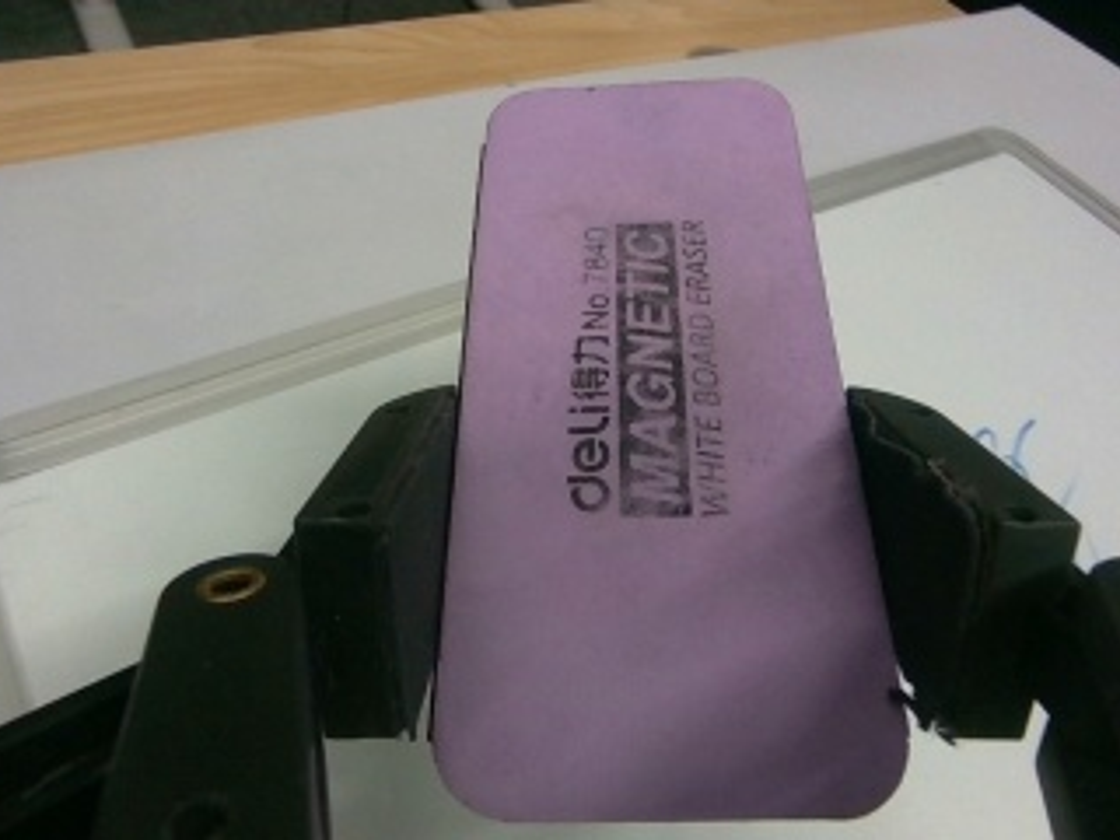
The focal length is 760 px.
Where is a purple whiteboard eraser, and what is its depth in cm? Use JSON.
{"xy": [666, 666], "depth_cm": 8.1}
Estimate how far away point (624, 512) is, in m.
0.089
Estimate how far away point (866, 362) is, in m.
0.254
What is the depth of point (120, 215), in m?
0.243
